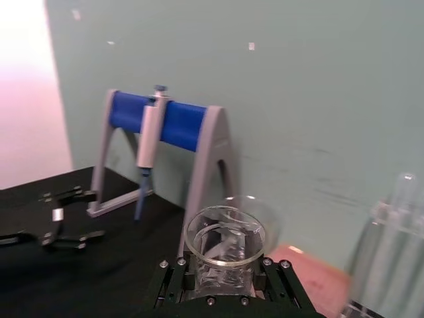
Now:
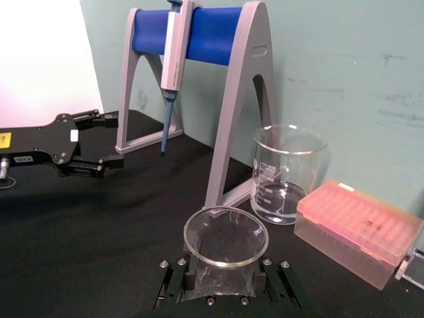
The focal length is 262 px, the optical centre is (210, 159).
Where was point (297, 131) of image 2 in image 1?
[255, 200]
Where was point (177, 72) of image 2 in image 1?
[151, 153]
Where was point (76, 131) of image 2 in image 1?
[59, 210]
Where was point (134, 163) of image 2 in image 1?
[108, 226]
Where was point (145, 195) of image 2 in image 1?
[120, 261]
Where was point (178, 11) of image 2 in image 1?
[154, 105]
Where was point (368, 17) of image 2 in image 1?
[301, 121]
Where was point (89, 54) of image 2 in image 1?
[60, 111]
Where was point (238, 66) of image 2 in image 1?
[204, 154]
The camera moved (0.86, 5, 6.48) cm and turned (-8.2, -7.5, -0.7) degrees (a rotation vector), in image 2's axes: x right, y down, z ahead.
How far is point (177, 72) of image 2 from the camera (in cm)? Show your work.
Same point in image 1: (151, 153)
Lens distortion: small
With the camera's turn undone = (151, 153) rotated by (8.2, 7.5, 0.7) degrees = (186, 115)
Disparity in y = 115 - 72 = 43 px
Pixels from centre = 115 - 159 = -44 px
Depth = (focal length × move down - pixels from centre × move ahead) / disparity = (262 × 5 - (-44) × 6.48) / 43 = (1310 - (-285.12)) / 43 = 1595.12 / 43 = 37.1 cm
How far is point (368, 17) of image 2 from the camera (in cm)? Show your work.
Same point in image 1: (301, 121)
Lens distortion: small
With the camera's turn undone = (301, 121) rotated by (8.2, 7.5, 0.7) degrees = (346, 80)
Disparity in y = 80 - 17 = 63 px
Pixels from centre = 80 - 159 = -79 px
Depth = (focal length × move down - pixels from centre × move ahead) / disparity = (262 × 5 - (-79) × 6.48) / 63 = (1310 - (-511.92)) / 63 = 1821.92 / 63 = 28.9 cm
